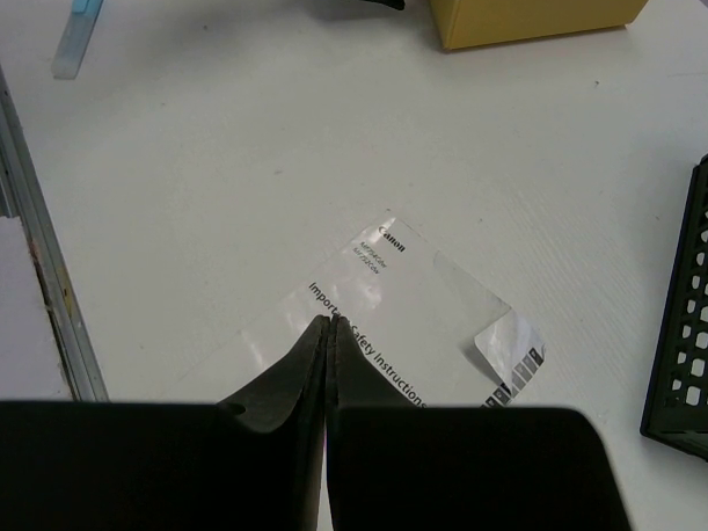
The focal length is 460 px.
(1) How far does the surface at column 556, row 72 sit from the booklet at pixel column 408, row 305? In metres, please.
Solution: 0.298 metres
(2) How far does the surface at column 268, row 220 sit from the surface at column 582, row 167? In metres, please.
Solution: 0.294 metres
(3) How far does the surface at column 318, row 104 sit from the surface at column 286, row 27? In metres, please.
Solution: 0.109 metres
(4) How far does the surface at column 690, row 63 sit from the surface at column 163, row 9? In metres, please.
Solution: 0.557 metres
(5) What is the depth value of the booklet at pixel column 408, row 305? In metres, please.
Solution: 0.362 metres
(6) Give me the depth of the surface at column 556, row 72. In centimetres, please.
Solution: 46.4 centimetres
